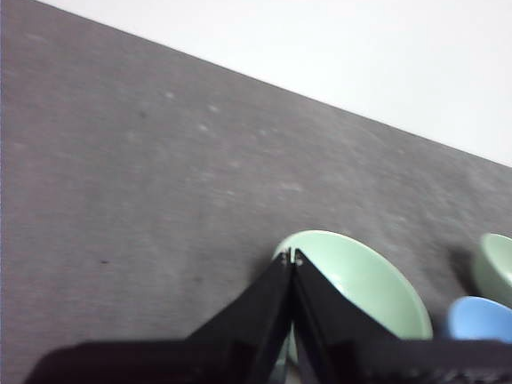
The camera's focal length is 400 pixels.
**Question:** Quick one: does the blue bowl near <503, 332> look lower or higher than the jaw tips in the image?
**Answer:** Lower

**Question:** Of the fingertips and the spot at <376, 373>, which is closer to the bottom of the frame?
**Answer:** The spot at <376, 373>

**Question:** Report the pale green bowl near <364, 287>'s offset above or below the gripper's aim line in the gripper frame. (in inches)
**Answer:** Down: 6.0 in

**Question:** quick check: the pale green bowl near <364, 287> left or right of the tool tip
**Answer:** Right

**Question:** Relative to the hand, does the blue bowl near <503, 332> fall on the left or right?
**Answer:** Right

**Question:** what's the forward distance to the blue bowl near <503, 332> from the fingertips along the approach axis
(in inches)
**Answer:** 8.2 in

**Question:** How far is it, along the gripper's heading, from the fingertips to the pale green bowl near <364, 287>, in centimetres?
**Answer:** 20.2 cm

